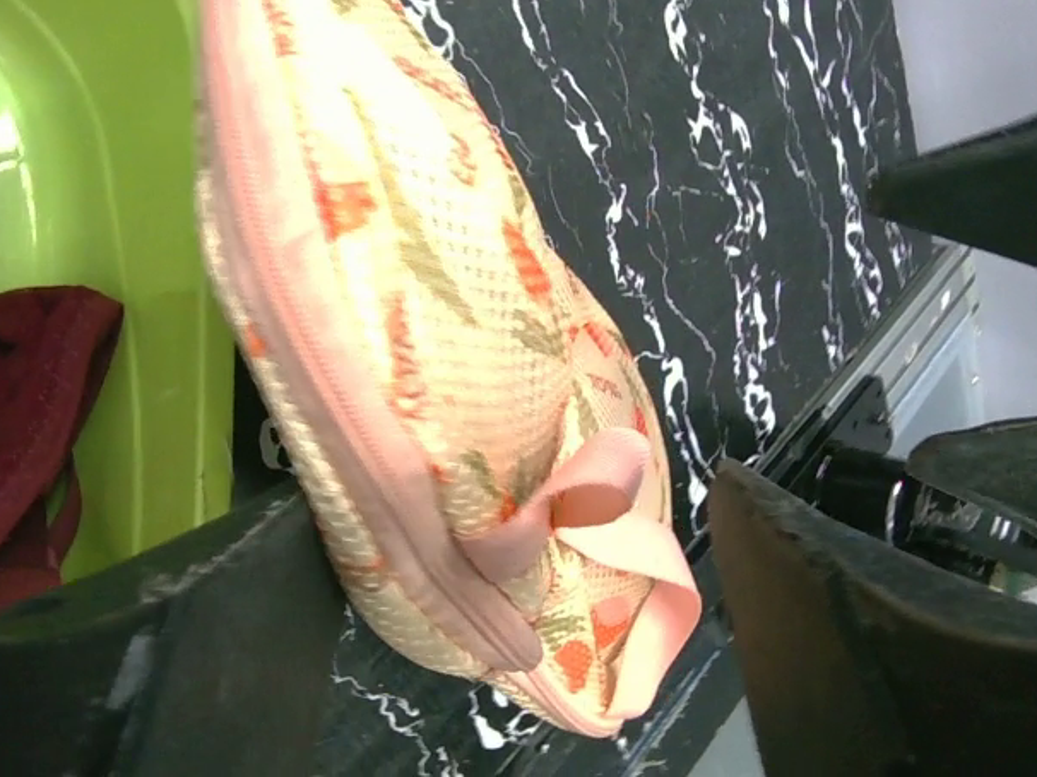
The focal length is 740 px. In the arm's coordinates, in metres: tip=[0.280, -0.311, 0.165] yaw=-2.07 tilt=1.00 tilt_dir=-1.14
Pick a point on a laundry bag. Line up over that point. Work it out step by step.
Laundry bag: pixel (413, 298)
Where the gripper would land: (248, 383)
Gap right in the picture ≈ -0.035 m (as if seen from straight overhead; perspective puts the point's pixel right of the landing spot)
Gap up in the picture ≈ 0.035 m
Picture right, in the arm's axes = (cos(yaw), sin(yaw)) = (cos(-2.07), sin(-2.07)) = (-0.479, -0.878)
Picture up, in the arm's axes = (-sin(yaw), cos(yaw)) = (0.878, -0.479)
Move = gap right × picture right + gap up × picture up = -0.035 × (-0.479, -0.878) + 0.035 × (0.878, -0.479) = (0.047, 0.014) m
New position = tip + move = (0.280, -0.311) + (0.047, 0.014) = (0.327, -0.297) m
Length of the move = √(0.047² + 0.014²) = 0.049 m
Lined up already (within 0.02 m)? 0.049 ≥ 0.02, so no
